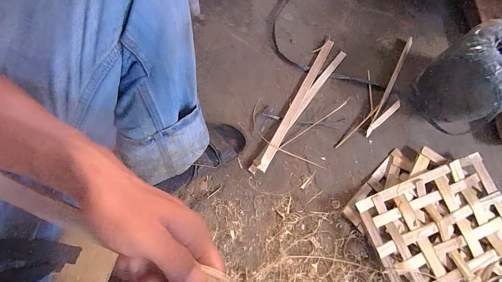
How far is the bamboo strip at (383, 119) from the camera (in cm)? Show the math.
Edge pixels: (365, 134), (400, 102)
True span ~ 12.2 cm
Apparent span = sqrt((400 - 365)**2 + (134 - 102)**2) = 47 px
Focal length ~ 250 px
Depth = focal length * true span / apparent span = 250 * 12.2 / 47 = 64.9 cm
